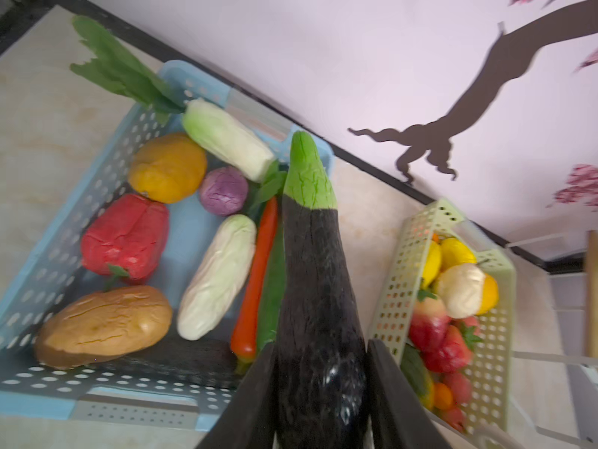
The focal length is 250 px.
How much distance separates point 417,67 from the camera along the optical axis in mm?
322

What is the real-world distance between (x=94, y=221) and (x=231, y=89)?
0.19 meters

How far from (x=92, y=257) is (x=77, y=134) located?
0.496ft

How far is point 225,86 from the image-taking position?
0.29 meters

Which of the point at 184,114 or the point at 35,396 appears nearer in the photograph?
the point at 35,396

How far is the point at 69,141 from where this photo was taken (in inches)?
11.52

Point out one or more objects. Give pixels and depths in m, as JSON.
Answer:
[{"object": "green cap", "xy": [311, 183], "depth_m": 0.110}, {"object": "blue perforated plastic basket", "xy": [135, 408], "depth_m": 0.194}]

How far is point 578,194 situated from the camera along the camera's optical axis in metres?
0.45

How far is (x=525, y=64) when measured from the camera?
0.29 metres

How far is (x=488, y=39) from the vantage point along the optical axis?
27.4cm

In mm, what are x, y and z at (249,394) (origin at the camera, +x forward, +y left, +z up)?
(69, 12, -42)

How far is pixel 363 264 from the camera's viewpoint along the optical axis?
1.325 ft

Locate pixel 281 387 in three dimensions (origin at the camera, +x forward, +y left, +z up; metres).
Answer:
(0.077, 0.005, -0.045)

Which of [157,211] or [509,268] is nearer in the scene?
[157,211]

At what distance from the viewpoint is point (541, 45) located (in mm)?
265

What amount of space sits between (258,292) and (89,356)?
137mm

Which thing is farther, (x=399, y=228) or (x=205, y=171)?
(x=399, y=228)

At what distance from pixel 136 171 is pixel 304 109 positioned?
27.0cm
